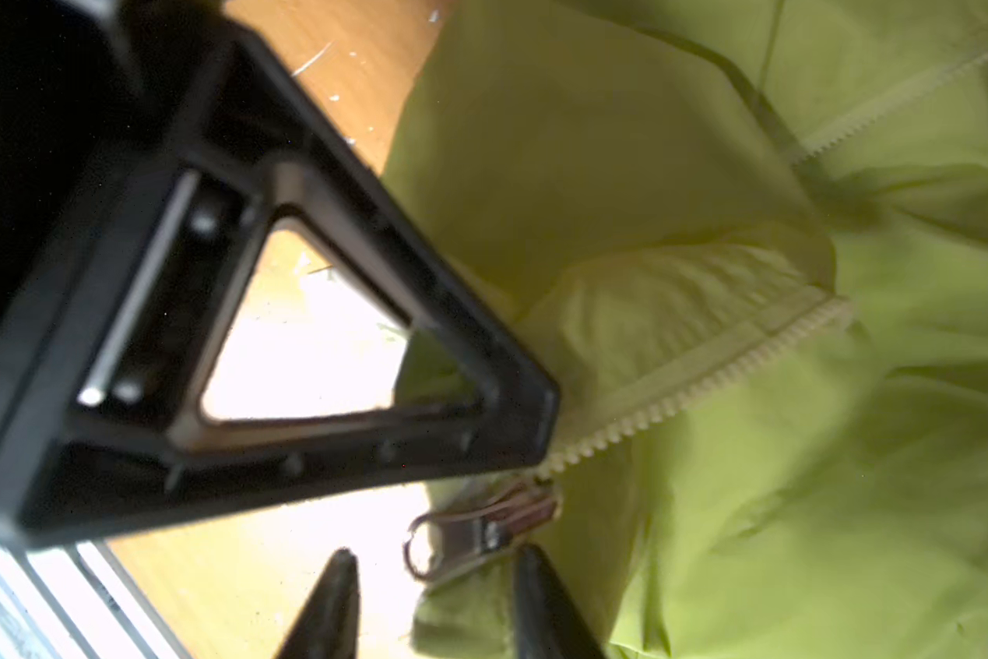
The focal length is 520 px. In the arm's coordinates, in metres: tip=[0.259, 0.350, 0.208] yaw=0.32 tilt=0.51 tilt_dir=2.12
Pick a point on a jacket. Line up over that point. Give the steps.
Jacket: at (799, 424)
Going straight down, the gripper lands at: (421, 576)
Gap right in the image ≈ 0.140 m
Gap up in the image ≈ -0.004 m
Image right, in the arm's axes = (cos(yaw), sin(yaw)) = (cos(0.32), sin(0.32)) = (0.949, 0.315)
Image up, in the arm's axes = (-sin(yaw), cos(yaw)) = (-0.315, 0.949)
Move = gap right · image right + gap up · image up = 0.140 · (0.949, 0.315) + (-0.004) · (-0.315, 0.949) = (0.134, 0.040) m
New position = tip + move = (0.259, 0.350) + (0.134, 0.040) = (0.393, 0.390) m
Length of the move = √(0.134² + 0.040²) = 0.140 m
Lined up before moving (within 0.02 m)? 0.140 ≥ 0.02, so no
